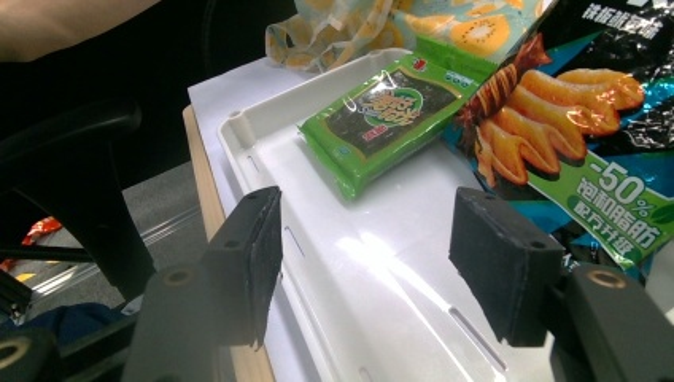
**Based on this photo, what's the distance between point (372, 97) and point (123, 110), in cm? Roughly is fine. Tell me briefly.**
approx 29cm

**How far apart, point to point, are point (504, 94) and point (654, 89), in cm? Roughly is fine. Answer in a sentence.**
It's about 7cm.

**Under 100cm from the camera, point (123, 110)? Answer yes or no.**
yes

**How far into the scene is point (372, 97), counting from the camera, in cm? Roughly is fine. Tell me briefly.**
Around 31cm.

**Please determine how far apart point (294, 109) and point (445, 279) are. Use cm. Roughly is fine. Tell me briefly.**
Around 23cm, point to point.

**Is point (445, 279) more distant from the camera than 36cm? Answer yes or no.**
no

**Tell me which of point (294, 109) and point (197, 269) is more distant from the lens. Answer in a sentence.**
That would be point (294, 109).

